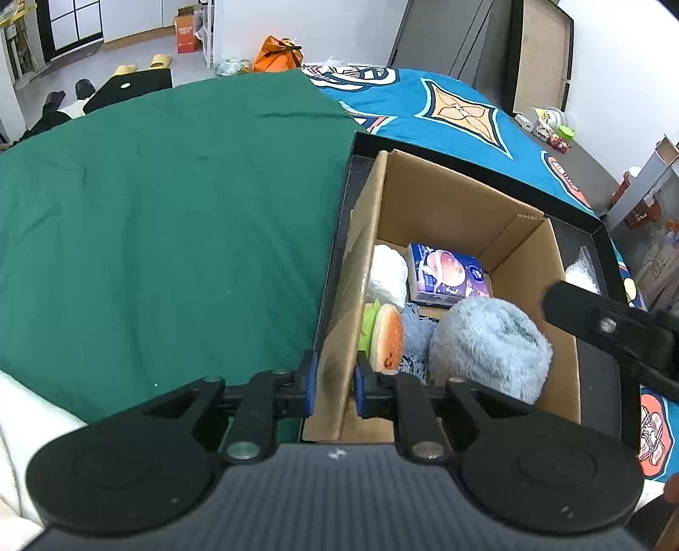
measured depth of the spot at x=281, y=96:
38.8 cm
camera-to-spot at x=225, y=292 distance:
23.0 cm
camera-to-spot at x=164, y=147 distance:
30.6 cm
depth reading for the spot at x=87, y=280:
21.2 cm
point-to-point distance the spot at x=389, y=84–the spot at x=531, y=176:
27.8 cm
the spot at x=531, y=176 camera distance:
40.3 cm
camera range to the spot at x=419, y=404:
7.9 cm
